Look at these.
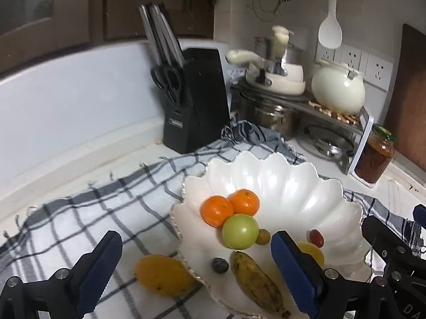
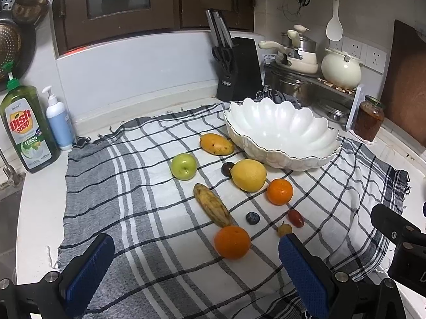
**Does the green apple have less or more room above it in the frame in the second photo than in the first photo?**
Less.

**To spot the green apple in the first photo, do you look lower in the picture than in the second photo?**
Yes.

